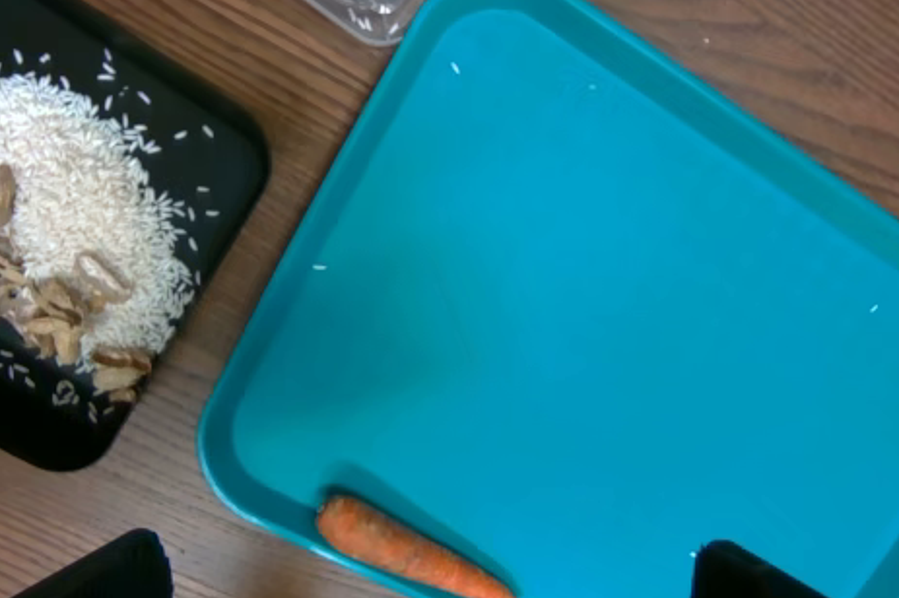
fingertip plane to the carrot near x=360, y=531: 171 millimeters
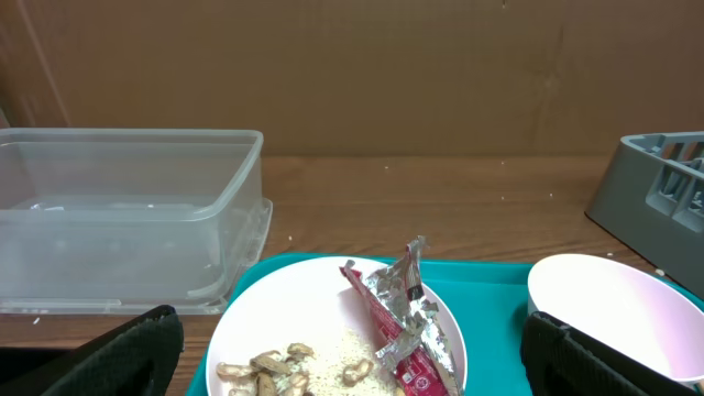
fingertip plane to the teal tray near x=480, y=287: 199 millimeters
